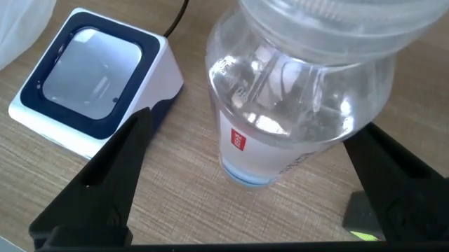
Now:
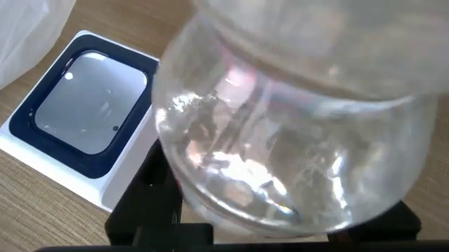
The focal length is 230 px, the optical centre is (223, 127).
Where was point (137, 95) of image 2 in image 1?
[132, 69]
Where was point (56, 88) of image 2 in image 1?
[59, 63]
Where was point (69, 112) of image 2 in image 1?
[73, 84]
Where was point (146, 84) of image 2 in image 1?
[141, 57]
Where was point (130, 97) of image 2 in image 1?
[125, 71]
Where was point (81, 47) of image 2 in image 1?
[78, 24]
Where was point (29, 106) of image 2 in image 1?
[36, 78]
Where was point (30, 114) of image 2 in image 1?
[38, 86]
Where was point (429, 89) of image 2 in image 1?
[400, 55]
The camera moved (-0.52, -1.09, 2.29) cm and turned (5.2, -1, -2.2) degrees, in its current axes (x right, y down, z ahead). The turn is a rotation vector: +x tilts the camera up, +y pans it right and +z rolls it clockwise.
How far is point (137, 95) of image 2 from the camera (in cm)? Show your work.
In image 1: (132, 69)
Lens distortion: small
With the camera's turn undone = (132, 69) rotated by (-5.2, 1, 2.2) degrees = (140, 88)
Parallax in y = 88 - 95 = -7 px, too small to triangulate
Estimated depth ≈ 15.6 cm
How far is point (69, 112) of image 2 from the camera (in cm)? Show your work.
In image 1: (73, 84)
Lens distortion: small
With the camera's turn undone = (73, 84) rotated by (-5.2, 1, 2.2) degrees = (82, 100)
Parallax in x = 82 - 69 = 13 px
Pixels from centre = 82 - 223 = -141 px
Depth = (focal length * move right - pixels from centre * move ahead) / parallax = (230 * (-0.52) - (-141) * 2.29) / 13 = (-119.6 - (-322.89)) / 13 = 203.29 / 13 = 15.6 cm
